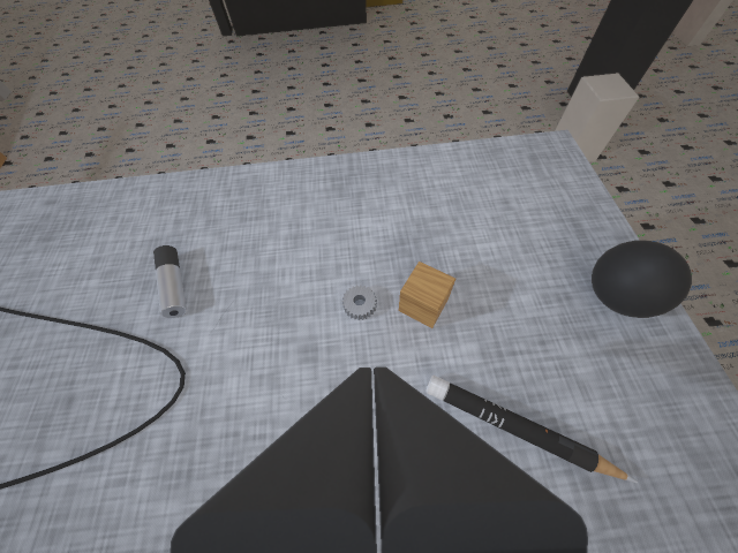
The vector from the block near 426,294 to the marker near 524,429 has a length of 0.105 metres.
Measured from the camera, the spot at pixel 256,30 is 2.128 metres away.
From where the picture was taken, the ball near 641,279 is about 0.219 metres away.
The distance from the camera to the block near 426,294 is 0.235 metres.
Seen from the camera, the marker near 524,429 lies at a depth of 0.210 metres.
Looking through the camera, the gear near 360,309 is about 0.261 metres away.
